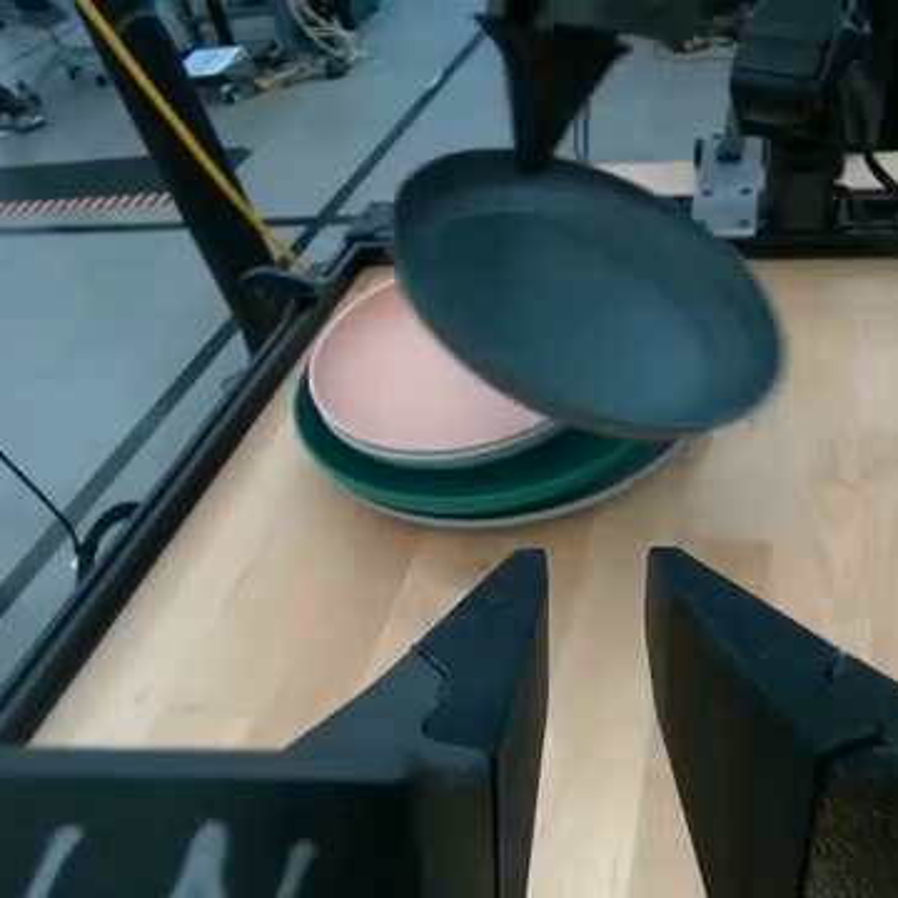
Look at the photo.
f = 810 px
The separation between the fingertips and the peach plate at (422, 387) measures 41 centimeters.
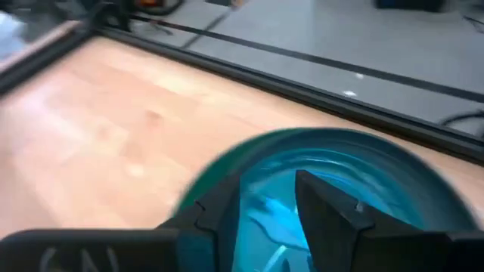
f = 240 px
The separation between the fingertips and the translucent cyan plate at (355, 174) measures 13 centimeters.
